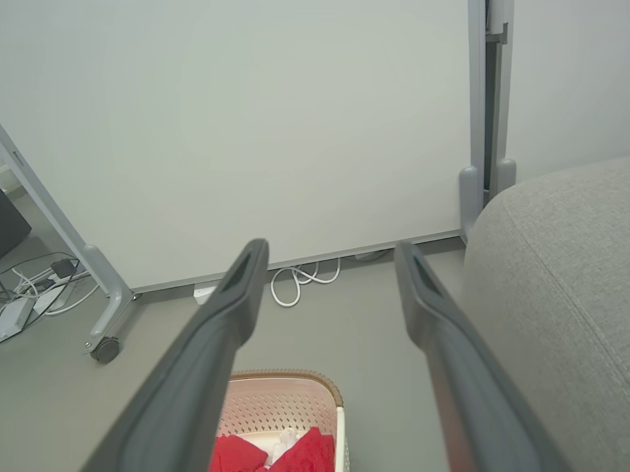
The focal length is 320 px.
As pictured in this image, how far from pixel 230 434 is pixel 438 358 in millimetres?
609

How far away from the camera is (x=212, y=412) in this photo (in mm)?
67

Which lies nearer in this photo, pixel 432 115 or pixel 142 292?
pixel 432 115

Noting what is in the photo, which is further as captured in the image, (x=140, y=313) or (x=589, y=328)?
(x=140, y=313)

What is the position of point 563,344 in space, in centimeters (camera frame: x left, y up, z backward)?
(-19.7, -8.6, -23.7)

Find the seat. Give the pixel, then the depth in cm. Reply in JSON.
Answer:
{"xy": [625, 288], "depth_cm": 22.3}

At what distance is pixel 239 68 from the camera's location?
0.59 metres

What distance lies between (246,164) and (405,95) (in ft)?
1.16

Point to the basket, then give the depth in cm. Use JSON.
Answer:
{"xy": [285, 399], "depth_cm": 50.7}

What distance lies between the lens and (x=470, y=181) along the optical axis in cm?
68.7

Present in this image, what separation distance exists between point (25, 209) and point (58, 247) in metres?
0.81

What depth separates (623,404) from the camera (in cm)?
18.3

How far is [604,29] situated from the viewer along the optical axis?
50.5cm

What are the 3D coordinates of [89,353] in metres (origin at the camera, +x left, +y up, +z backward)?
(0.546, -0.286, -0.789)

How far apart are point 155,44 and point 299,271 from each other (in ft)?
1.94

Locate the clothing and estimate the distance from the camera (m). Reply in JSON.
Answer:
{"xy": [304, 452], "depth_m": 0.453}

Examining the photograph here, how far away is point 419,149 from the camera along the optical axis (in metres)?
0.66

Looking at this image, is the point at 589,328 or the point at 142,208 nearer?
the point at 589,328

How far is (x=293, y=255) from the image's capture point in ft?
2.73

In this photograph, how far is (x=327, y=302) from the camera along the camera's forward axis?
79.3cm
